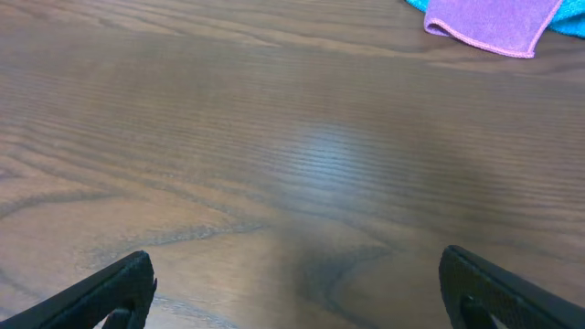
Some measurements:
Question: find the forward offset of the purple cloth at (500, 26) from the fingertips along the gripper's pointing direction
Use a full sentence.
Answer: The forward offset of the purple cloth at (500, 26) from the gripper's fingertips along the gripper's pointing direction is 228mm.

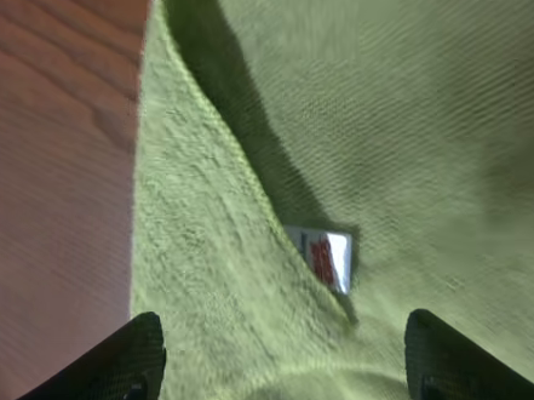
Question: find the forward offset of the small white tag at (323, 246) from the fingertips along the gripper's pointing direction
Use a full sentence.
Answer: The forward offset of the small white tag at (323, 246) from the gripper's fingertips along the gripper's pointing direction is 52mm.

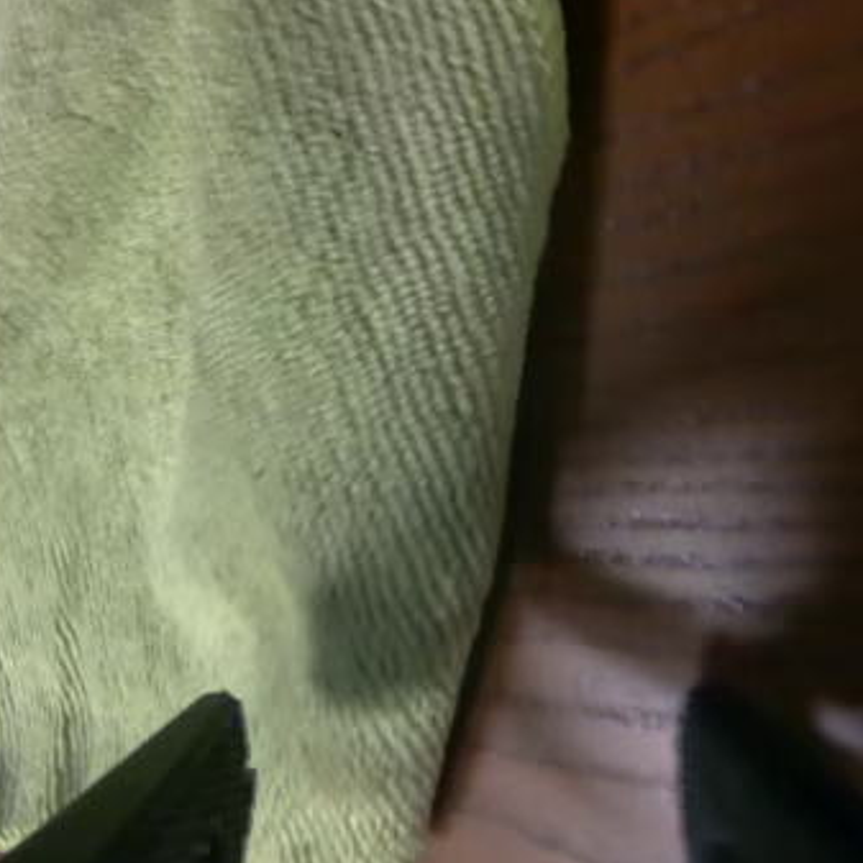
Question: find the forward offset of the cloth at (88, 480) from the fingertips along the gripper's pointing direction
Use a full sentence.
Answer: The forward offset of the cloth at (88, 480) from the gripper's fingertips along the gripper's pointing direction is 59mm.

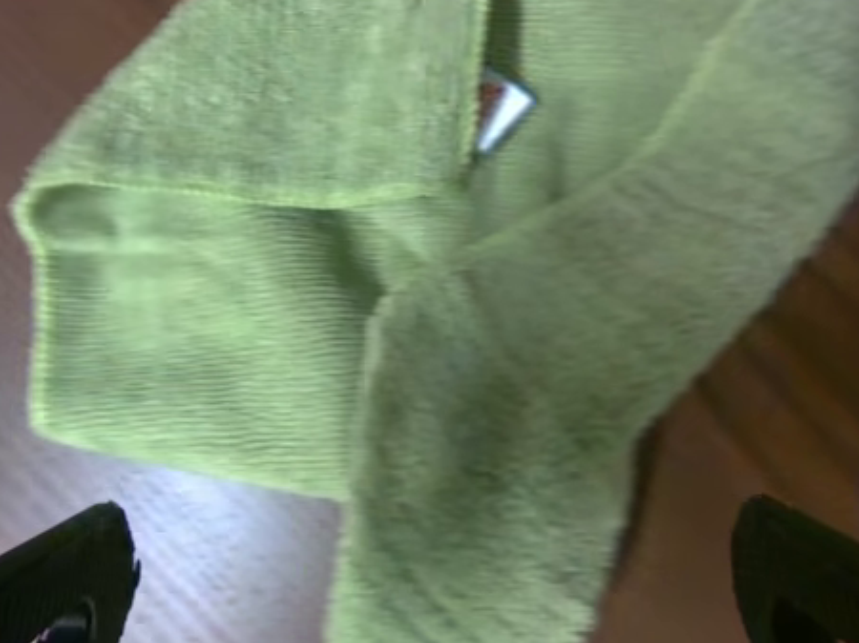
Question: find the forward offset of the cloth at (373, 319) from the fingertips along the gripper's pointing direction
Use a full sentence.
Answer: The forward offset of the cloth at (373, 319) from the gripper's fingertips along the gripper's pointing direction is 93mm.

